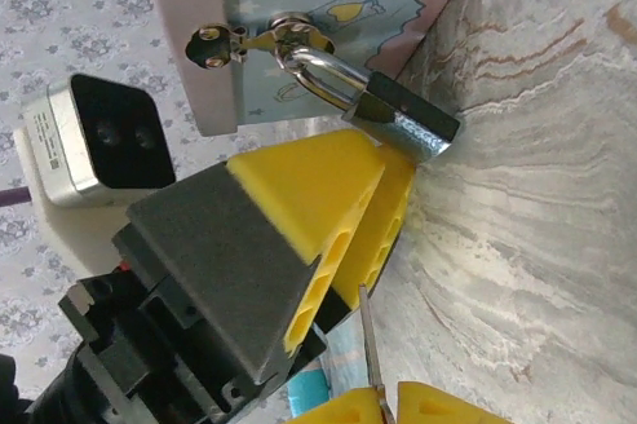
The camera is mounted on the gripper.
Camera distance of the padlock seen at (381, 106), in millimetres? Roughly is fine. Leave out the unit.
Answer:
136
